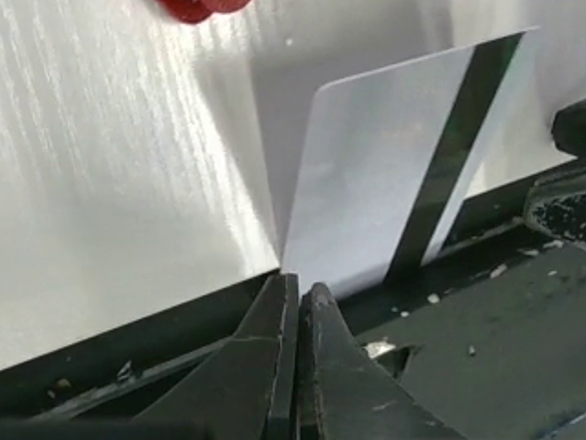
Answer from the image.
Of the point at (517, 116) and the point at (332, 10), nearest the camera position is the point at (332, 10).
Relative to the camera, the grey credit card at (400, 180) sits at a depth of 170 millimeters.
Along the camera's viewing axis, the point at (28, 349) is 145 millimeters out.
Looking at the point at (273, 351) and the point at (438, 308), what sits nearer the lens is the point at (273, 351).
